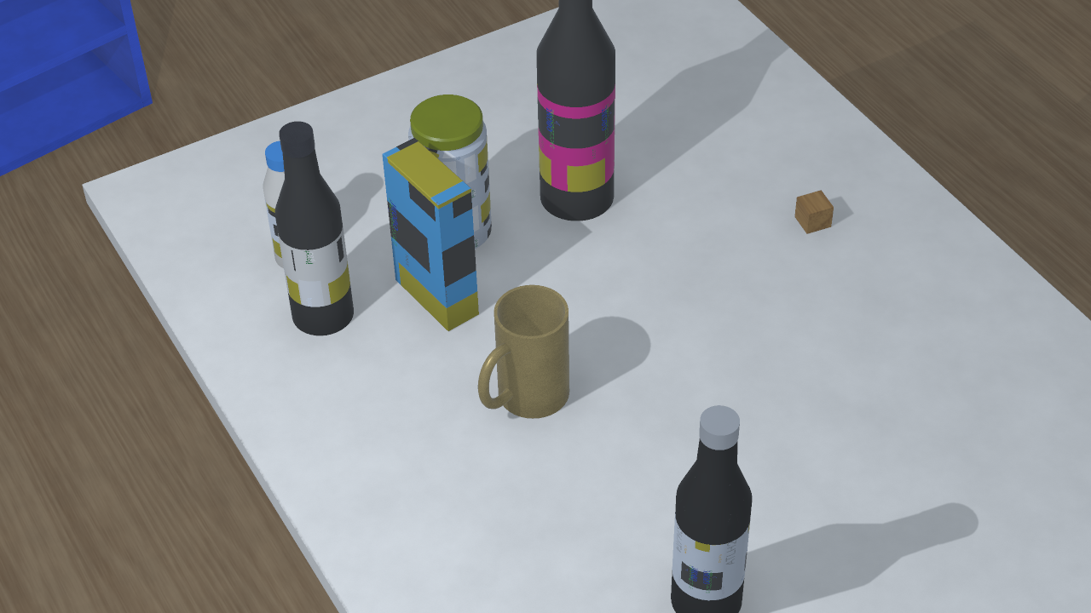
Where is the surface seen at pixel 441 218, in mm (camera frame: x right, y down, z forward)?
(-94, -80, 1692)

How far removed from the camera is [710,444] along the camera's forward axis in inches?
55.67

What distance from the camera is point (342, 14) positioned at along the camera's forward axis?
3.328 meters

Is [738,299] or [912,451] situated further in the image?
[738,299]

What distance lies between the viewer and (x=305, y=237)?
1.705m

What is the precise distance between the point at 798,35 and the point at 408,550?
1865 millimetres

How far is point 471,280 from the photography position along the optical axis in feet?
5.823

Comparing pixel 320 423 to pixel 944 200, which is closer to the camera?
pixel 320 423

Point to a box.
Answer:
(431, 233)

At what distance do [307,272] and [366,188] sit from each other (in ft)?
0.749

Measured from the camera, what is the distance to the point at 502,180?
1948 millimetres

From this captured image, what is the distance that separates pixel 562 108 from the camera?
180.0 centimetres

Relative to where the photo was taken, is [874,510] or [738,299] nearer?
[874,510]

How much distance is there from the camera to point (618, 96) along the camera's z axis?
6.689 ft

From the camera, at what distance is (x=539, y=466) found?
66.21 inches

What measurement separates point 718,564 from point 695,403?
0.864ft

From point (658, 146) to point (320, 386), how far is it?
469 mm

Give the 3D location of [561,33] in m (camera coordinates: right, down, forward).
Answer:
(0.015, -0.256, 1.757)
